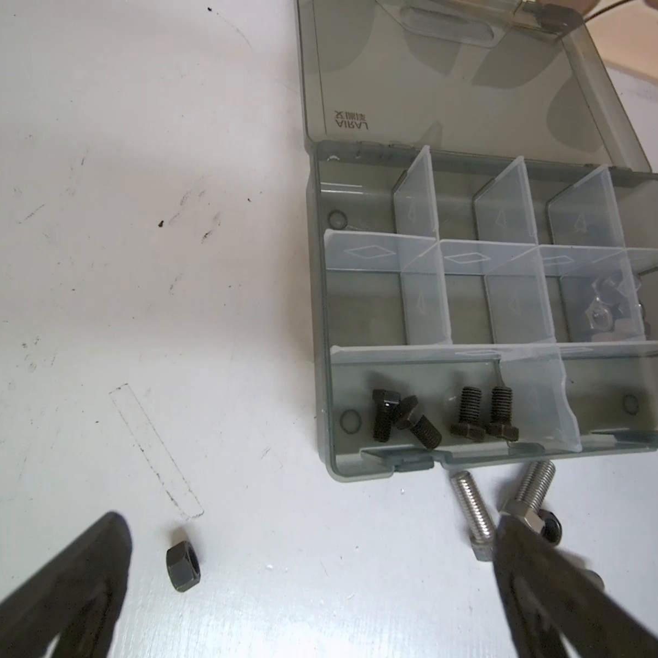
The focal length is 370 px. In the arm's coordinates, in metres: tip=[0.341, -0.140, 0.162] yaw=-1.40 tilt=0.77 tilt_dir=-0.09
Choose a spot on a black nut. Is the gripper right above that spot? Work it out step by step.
Black nut: at (183, 567)
Spot straight below the gripper: (255, 476)
Offset right in the picture ≈ -0.040 m
Offset up in the picture ≈ -0.041 m
Picture right, in the arm's axes = (cos(yaw), sin(yaw)) = (cos(-1.40), sin(-1.40)) = (0.170, -0.985)
Picture up, in the arm's axes = (-sin(yaw), cos(yaw)) = (0.985, 0.170)
Move = offset right × picture right + offset up × picture up = -0.040 × (0.170, -0.985) + (-0.041) × (0.985, 0.170) = (-0.047, 0.032) m
Goal = tip + move = (0.341, -0.140) + (-0.047, 0.032) = (0.294, -0.108) m
Distance to move = √((-0.047)² + 0.032²) = 0.057 m
Lined up (within 0.02 m)? 0.057 ≥ 0.02, so no
